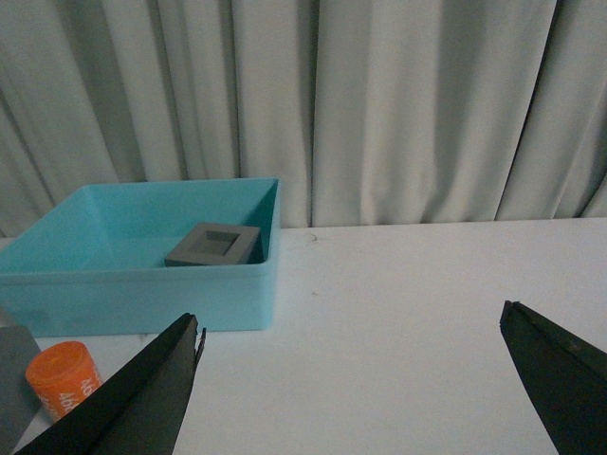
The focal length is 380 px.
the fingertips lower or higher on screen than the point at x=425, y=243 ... Lower.
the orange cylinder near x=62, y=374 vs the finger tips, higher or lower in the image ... Lower.
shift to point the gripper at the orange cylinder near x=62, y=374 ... 20.6 centimeters left, 18.4 centimeters down.
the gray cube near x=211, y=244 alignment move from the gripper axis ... 12.8 centimeters left, 18.8 centimeters down.
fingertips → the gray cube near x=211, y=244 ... 40.7 centimeters.
